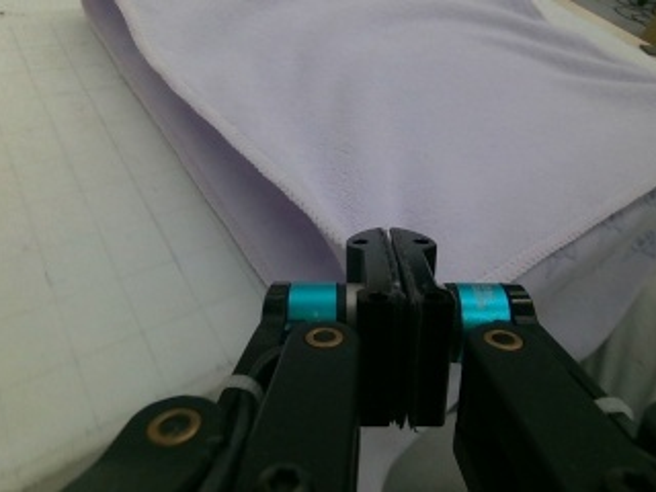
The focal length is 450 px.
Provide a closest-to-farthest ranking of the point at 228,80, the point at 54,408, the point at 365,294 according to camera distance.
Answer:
the point at 365,294, the point at 54,408, the point at 228,80

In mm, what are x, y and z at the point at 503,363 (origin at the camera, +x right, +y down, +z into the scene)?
(26, 18, 65)

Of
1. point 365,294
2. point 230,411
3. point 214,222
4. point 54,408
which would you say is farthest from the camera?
point 214,222

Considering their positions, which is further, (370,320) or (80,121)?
(80,121)

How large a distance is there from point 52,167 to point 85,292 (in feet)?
0.223

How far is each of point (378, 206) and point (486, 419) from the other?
0.419ft

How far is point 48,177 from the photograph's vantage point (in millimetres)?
185

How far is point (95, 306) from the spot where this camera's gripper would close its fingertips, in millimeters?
100

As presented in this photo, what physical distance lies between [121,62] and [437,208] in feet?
0.603

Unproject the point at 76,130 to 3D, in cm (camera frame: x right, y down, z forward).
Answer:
(-11.5, -5.3, 20.7)

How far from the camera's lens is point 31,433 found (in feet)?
0.406

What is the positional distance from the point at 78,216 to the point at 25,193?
0.079 feet

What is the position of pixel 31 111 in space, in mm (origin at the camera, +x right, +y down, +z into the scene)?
(-137, -62, 210)

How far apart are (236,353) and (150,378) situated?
2.7cm

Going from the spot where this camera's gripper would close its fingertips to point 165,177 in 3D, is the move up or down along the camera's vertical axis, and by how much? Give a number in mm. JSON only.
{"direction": "up", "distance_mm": 37}

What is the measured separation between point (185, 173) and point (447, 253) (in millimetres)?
119

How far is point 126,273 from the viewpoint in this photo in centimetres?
16.2

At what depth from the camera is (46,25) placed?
260 mm

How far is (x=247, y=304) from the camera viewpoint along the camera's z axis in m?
0.162

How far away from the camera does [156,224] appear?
0.586ft

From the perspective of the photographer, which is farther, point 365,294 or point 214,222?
point 214,222

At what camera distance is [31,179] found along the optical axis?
183 mm

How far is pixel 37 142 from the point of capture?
0.197 meters

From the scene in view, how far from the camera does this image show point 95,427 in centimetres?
12.7

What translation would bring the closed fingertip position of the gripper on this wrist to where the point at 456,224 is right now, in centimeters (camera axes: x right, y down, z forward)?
(4.0, -1.6, 7.2)

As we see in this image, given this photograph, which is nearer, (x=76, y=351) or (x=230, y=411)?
(x=230, y=411)

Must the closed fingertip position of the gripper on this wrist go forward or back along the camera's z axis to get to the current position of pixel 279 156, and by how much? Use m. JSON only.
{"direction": "forward", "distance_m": 0.081}
